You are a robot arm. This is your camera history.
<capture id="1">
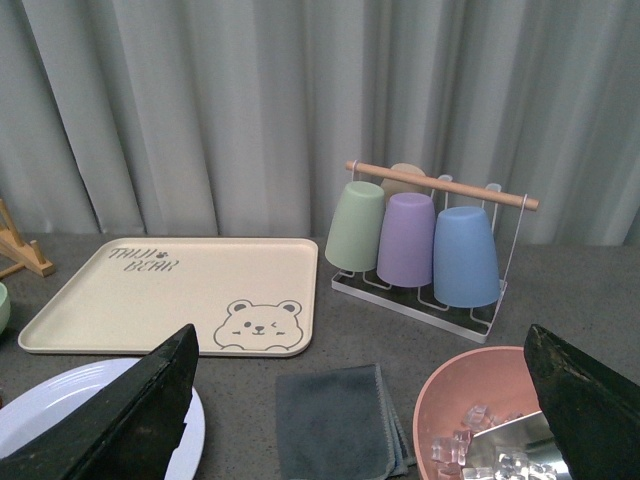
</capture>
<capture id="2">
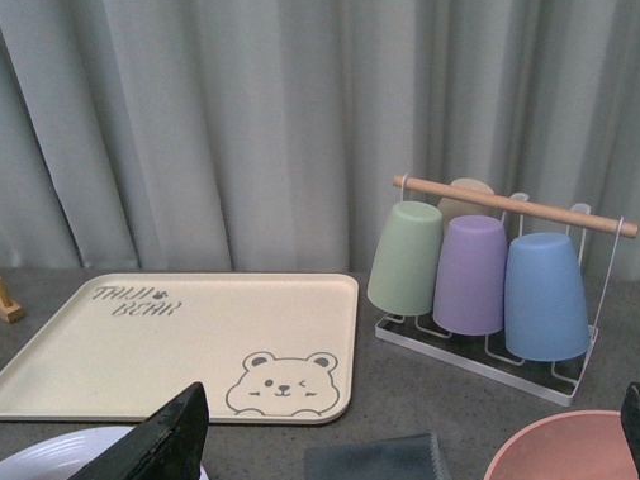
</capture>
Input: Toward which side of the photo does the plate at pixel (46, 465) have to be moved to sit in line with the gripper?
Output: right
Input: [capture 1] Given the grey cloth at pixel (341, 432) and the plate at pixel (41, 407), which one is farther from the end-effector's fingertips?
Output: plate
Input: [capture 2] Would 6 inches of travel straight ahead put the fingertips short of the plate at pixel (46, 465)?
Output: Yes
